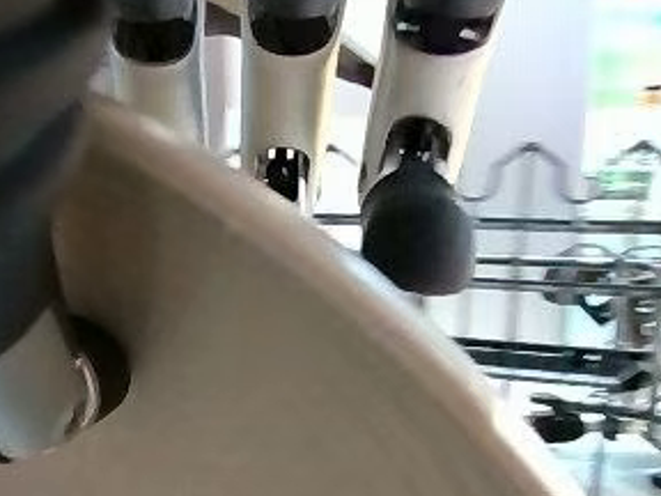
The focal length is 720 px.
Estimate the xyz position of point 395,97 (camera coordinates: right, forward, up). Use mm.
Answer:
(10, 138, 26)

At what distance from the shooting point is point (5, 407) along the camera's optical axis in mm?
75

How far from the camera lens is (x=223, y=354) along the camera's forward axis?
102mm

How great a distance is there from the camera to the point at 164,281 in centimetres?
9.7

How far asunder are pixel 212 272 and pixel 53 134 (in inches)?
1.45

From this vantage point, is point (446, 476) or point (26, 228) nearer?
point (26, 228)

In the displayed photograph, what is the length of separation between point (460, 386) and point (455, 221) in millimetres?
56

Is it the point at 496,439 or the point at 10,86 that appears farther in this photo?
the point at 496,439

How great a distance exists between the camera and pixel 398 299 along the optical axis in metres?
0.076

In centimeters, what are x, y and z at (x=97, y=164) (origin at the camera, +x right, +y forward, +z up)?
(-2.7, 8.4, 1.0)

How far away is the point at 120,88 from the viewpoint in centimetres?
13.9

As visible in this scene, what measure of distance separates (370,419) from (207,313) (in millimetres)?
27

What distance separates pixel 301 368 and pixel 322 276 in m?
0.030

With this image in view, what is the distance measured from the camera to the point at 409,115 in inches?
5.45

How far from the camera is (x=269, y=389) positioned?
0.104 m

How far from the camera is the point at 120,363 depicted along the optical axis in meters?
0.109

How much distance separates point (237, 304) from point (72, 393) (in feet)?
0.082

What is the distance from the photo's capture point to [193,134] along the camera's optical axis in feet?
0.486

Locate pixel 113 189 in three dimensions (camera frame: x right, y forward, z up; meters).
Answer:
(-0.026, 0.087, 0.007)

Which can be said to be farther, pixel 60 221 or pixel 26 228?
pixel 60 221

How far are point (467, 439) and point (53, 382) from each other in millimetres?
48
